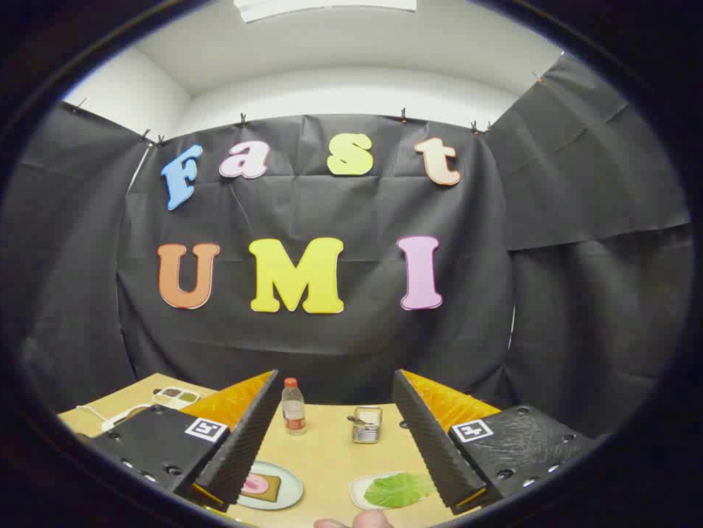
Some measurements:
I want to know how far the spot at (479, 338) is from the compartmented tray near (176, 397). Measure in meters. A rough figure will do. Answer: They're about 1.18 meters apart.
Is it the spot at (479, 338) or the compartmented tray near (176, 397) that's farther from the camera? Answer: That's the spot at (479, 338).
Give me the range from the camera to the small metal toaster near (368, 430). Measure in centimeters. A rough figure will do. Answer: Somewhere near 45 centimeters.
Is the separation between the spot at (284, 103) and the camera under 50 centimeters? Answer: no
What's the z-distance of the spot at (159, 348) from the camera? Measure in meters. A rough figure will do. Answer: Looks like 0.71 meters.
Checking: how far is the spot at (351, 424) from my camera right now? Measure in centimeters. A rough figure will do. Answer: That's 55 centimeters.
